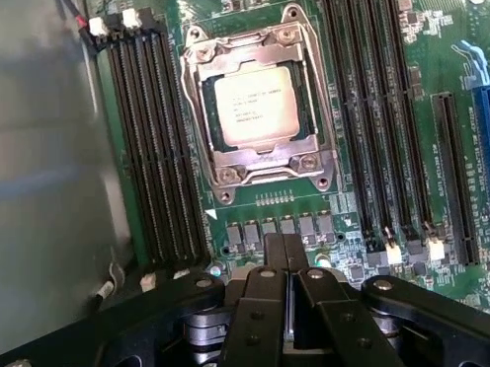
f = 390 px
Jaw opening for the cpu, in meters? 0.042 m
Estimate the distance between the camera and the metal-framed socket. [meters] 0.216 m
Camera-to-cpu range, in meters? 0.211 m
